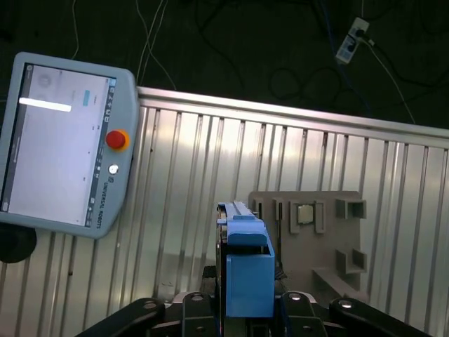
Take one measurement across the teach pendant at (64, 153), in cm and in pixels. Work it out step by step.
Real size ≈ 29.5 cm
Opposite edges: (52, 230), (80, 61)
Size in the image = √((80 - 52)² + (230 - 61)²) = 171 px
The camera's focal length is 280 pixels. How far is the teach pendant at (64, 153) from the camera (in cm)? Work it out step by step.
Distance = focal length × real size / size in the image = 280 × 29.5 / 171 = 48.3 cm
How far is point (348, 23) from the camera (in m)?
1.372
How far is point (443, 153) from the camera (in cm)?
53.2
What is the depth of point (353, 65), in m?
1.379
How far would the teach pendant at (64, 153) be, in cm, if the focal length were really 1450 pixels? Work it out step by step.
Distance = focal length × real size / size in the image = 1450 × 29.5 / 171 = 250.1 cm
